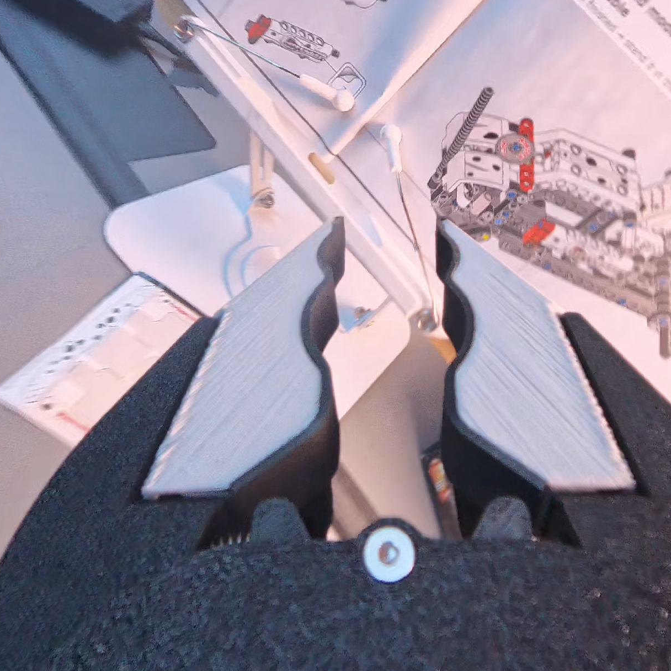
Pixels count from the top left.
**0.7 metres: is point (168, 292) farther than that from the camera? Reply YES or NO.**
NO

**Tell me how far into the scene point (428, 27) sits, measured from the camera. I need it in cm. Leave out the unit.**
17.5

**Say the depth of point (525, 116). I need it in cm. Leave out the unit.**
16.9

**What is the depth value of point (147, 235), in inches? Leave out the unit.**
13.5

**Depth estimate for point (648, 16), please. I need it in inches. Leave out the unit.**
5.7

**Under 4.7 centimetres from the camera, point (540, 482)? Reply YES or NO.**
NO

